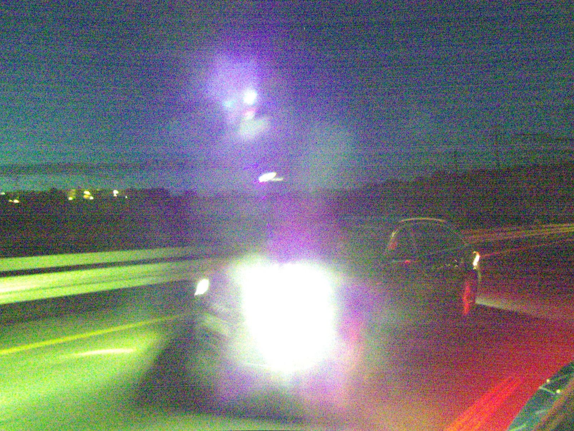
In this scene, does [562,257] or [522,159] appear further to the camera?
[522,159]

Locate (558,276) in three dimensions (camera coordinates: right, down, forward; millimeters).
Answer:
(6431, 1383, 8918)

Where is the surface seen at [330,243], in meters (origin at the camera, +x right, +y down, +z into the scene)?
(0.60, 0.38, 5.10)

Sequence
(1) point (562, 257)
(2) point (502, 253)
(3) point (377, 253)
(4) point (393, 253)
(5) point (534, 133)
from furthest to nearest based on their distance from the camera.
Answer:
(5) point (534, 133) > (2) point (502, 253) > (1) point (562, 257) > (3) point (377, 253) > (4) point (393, 253)

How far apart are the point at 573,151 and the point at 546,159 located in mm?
4418

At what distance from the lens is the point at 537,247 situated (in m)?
16.1

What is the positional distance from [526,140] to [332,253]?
71376 millimetres

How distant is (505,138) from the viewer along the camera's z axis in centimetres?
6612

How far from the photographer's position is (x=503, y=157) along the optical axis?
66.5 meters

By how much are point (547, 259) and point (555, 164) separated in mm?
76394

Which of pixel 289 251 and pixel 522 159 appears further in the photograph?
pixel 522 159

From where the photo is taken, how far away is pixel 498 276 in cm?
876

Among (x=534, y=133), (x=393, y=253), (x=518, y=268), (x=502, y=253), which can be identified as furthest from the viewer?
(x=534, y=133)

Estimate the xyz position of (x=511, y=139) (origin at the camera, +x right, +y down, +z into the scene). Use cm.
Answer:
(4006, -1309, 6634)

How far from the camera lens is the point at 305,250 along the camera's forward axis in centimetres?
463

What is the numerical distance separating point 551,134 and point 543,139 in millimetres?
3342

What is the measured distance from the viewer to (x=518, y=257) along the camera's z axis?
1265cm

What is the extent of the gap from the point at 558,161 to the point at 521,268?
73305 mm

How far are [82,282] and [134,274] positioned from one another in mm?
7154

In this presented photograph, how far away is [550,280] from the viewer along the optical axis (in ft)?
27.4

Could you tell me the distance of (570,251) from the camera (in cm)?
1458

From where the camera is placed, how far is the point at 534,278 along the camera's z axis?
8.49m

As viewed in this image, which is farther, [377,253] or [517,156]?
[517,156]
